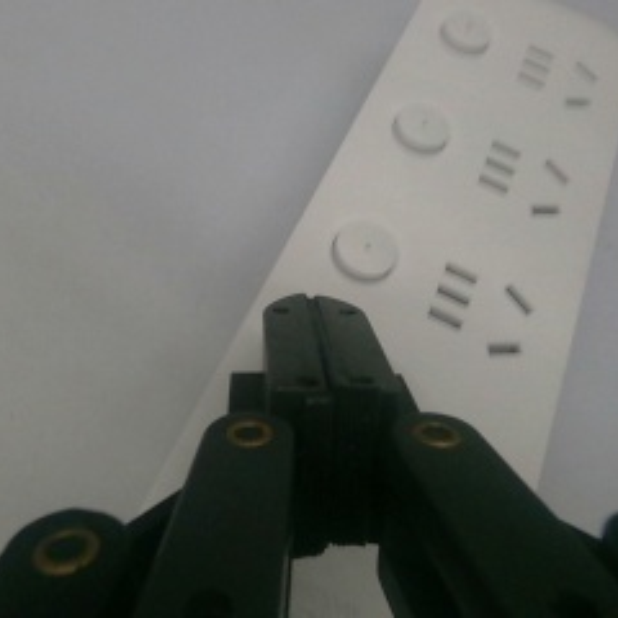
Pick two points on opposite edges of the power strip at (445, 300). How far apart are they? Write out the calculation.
Physical size ≈ 6.8 cm
Edges: (300, 221), (564, 366)
Size in pixels = sqrt((564 - 300)^2 + (366 - 221)^2) = 301 px
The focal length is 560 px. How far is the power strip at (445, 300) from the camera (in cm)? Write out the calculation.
Distance = focal length * physical size / size in pixels = 560 * 6.8 / 301 = 12.7 cm
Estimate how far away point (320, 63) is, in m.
0.198
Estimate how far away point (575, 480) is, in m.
0.145
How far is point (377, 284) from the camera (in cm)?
12.9
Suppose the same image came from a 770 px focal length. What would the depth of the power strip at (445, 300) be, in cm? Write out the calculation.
Distance = focal length * physical size / size in pixels = 770 * 6.8 / 301 = 17.4 cm
